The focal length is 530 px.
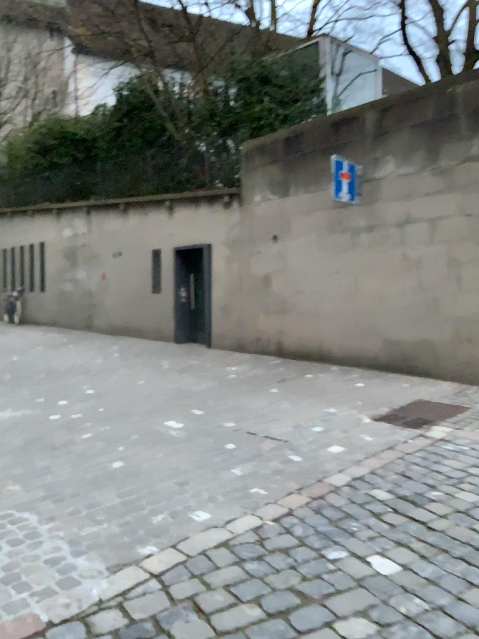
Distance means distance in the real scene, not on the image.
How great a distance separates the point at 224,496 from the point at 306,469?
675 mm

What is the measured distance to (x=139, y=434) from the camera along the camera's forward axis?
172 inches

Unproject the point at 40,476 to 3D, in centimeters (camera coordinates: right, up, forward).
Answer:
(-131, -109, 351)

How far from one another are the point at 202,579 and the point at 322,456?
5.37 ft

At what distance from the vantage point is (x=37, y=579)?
7.60 feet

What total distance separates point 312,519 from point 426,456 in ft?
4.09

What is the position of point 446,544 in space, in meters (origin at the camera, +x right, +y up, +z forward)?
(0.99, -1.10, 2.53)

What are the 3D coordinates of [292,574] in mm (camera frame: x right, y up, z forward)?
(234, -1143, 2320)

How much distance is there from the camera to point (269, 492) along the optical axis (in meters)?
3.18

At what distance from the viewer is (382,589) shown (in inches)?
86.5

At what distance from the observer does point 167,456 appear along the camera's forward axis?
3.80m

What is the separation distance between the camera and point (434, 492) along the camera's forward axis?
10.3 feet

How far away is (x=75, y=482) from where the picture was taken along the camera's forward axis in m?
3.40

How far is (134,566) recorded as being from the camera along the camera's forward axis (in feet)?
7.87

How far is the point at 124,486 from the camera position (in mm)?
3285
